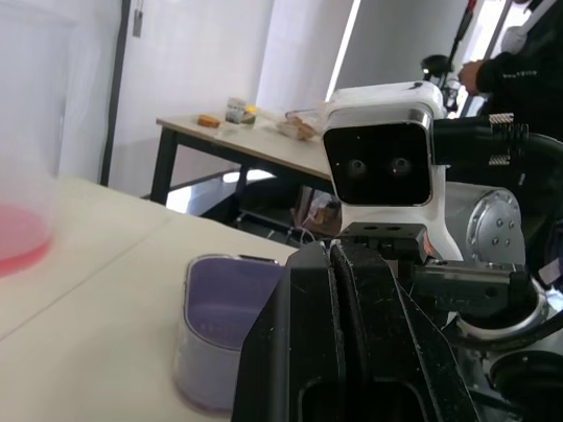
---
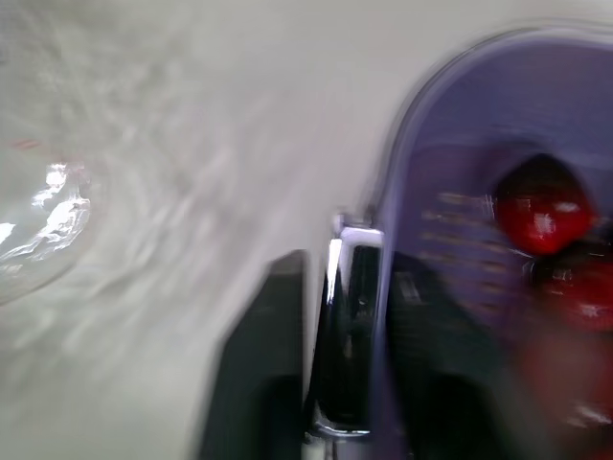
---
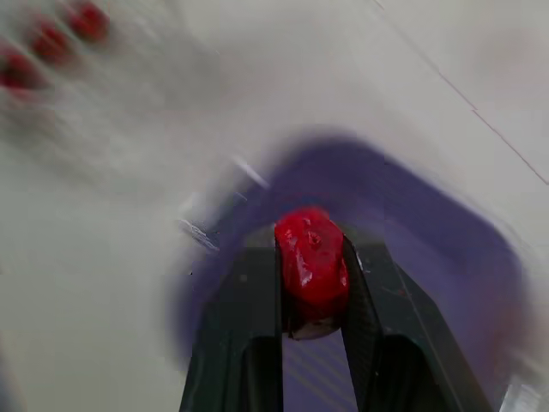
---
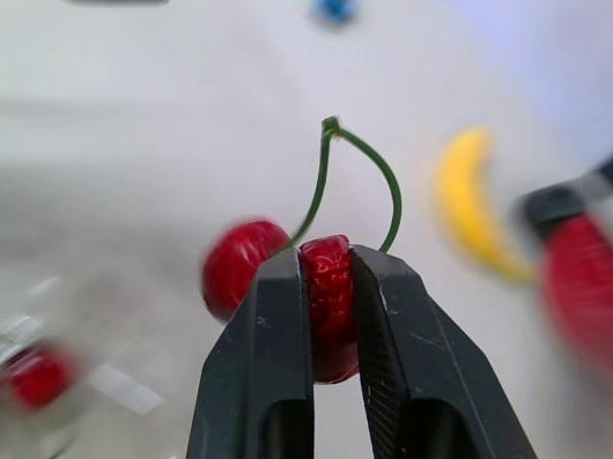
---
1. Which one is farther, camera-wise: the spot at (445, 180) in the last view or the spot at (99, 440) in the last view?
the spot at (445, 180) in the last view
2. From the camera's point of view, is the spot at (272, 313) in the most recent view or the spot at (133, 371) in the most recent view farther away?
the spot at (133, 371) in the most recent view
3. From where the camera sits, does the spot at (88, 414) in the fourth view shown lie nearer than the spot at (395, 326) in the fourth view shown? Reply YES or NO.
NO
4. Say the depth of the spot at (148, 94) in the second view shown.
152 mm
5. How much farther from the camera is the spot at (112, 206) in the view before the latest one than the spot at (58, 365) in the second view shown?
82 mm
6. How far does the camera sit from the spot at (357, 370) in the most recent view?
92 mm
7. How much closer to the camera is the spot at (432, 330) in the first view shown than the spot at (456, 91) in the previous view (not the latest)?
222 mm
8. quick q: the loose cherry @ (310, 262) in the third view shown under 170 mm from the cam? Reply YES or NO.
YES
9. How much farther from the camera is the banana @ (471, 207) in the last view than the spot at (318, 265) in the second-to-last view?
339 mm
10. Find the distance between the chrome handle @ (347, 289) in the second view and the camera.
76 mm
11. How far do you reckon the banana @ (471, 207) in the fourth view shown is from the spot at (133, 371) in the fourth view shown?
311 mm
